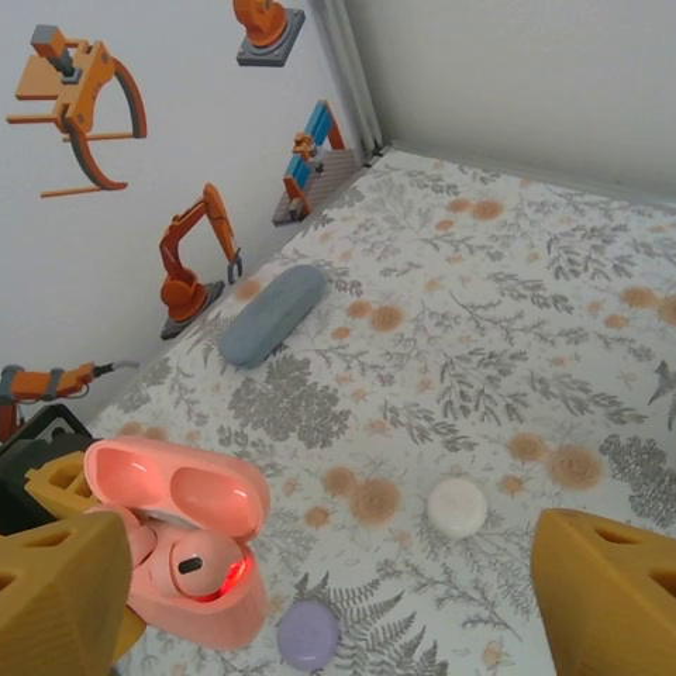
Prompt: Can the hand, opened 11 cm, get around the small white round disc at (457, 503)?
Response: Yes.

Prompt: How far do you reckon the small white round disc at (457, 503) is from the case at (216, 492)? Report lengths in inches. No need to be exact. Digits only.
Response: 14

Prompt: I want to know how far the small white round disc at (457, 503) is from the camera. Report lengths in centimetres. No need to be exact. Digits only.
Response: 46

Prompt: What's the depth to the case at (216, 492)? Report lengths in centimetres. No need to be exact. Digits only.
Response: 15

